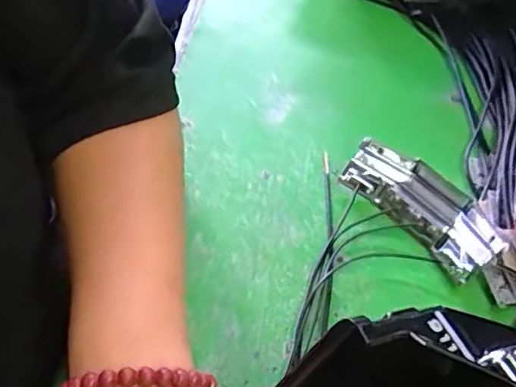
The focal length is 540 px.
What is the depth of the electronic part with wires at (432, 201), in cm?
32.6
